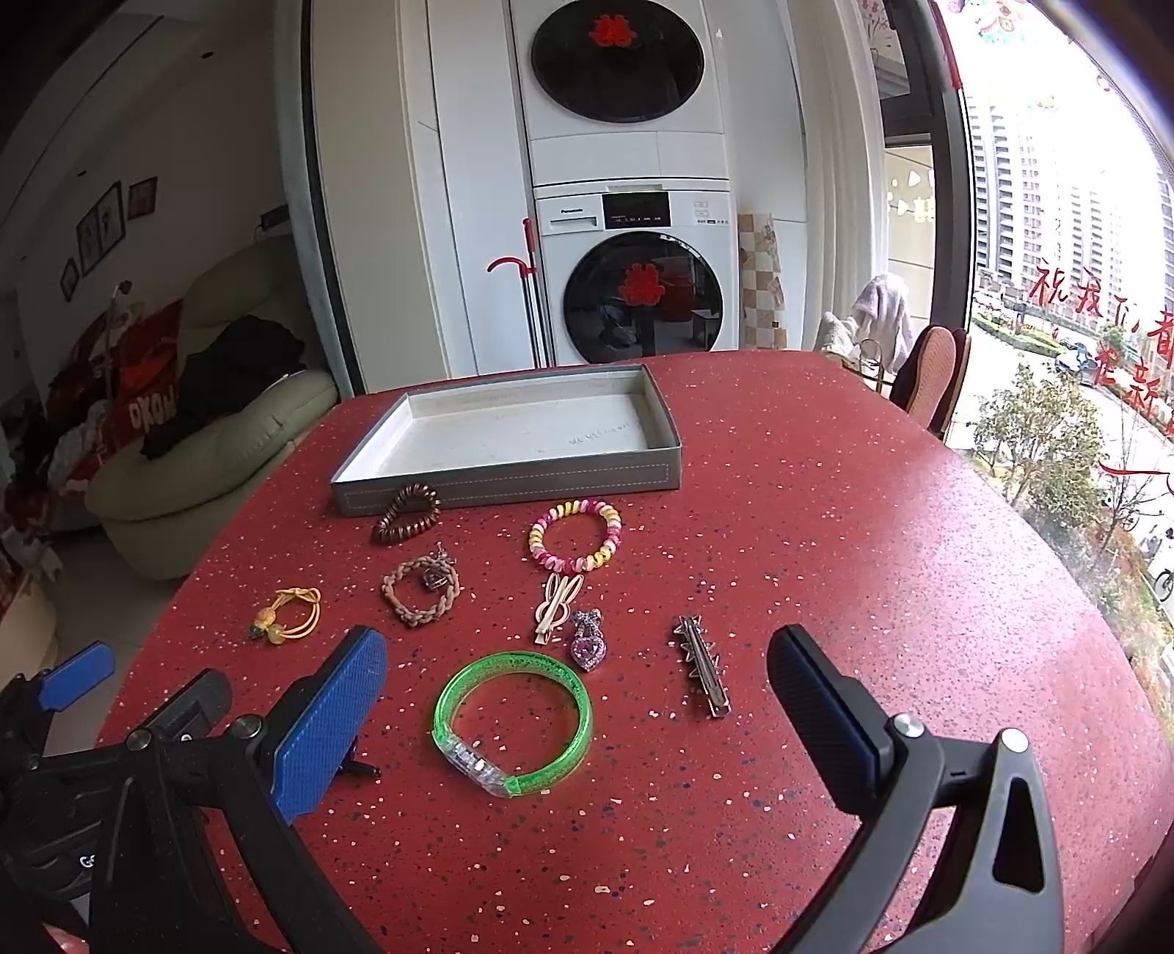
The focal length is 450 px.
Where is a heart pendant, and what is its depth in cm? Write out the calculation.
Pixel: (588, 641)
Opposite edges: (583, 611), (590, 671)
Size in the image = sqrt((590 - 583)^2 + (671 - 611)^2) = 60 px
Actual size: about 3.2 cm
Distance = focal length * actual size / size in the image = 450 * 3.2 / 60 = 24.0 cm
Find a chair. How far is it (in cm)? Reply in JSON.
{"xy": [932, 374], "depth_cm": 65.3}
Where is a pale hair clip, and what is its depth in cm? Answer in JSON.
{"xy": [556, 598], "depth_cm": 26.2}
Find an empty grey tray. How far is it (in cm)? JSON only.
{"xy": [514, 481], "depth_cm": 34.1}
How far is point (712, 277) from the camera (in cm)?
122.7
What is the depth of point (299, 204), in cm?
85.0
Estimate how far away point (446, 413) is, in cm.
52.8
